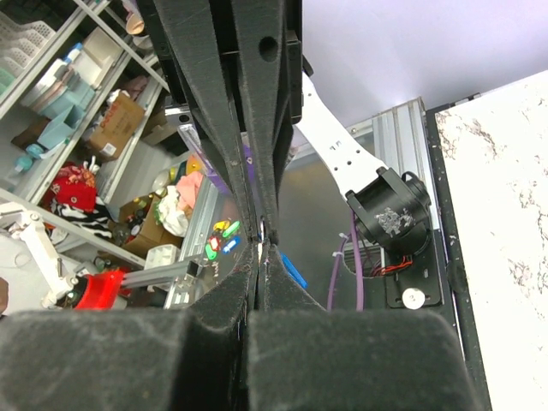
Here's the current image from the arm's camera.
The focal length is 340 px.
Of the pair point <94, 82> and point <159, 316>, the one farther out is point <94, 82>.
Judging by eye, point <459, 27> is 20.2 inches from the camera.
Point <533, 312> has a depth from the camera of 14.5 inches.
Comparing point <181, 141> with point <38, 276>, the object at greater depth is point <181, 141>.
Measured from the camera, point <447, 235> is 18.7 inches away.
